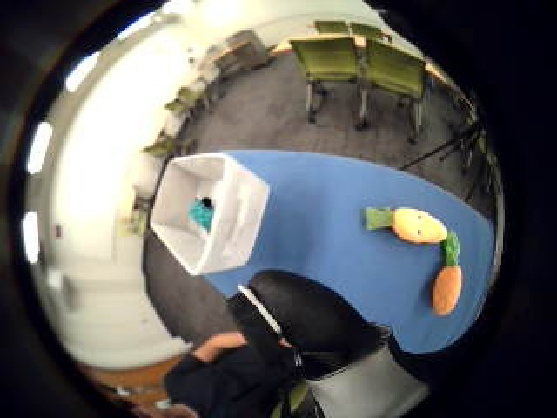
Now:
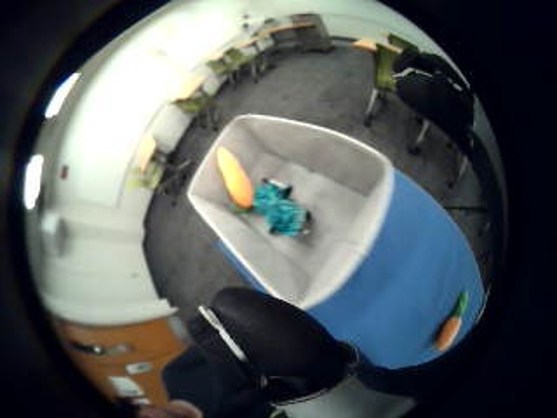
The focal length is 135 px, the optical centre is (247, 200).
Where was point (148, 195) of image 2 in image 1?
[140, 242]
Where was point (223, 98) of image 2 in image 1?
[186, 136]
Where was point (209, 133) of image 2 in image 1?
hidden
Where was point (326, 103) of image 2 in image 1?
[273, 114]
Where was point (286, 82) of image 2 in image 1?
[236, 107]
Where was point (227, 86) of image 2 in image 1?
[188, 123]
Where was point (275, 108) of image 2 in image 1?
[231, 134]
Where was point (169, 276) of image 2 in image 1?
[177, 314]
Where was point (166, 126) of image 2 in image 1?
[142, 173]
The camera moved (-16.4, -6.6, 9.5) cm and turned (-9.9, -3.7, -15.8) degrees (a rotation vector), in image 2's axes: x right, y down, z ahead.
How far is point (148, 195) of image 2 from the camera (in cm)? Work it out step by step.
Match in image 1: (140, 242)
Lens distortion: too large to triangulate
Depth ~ 257.7 cm
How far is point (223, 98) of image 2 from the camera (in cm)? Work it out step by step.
Match in image 1: (186, 136)
Lens distortion: too large to triangulate
Depth ~ 215.9 cm
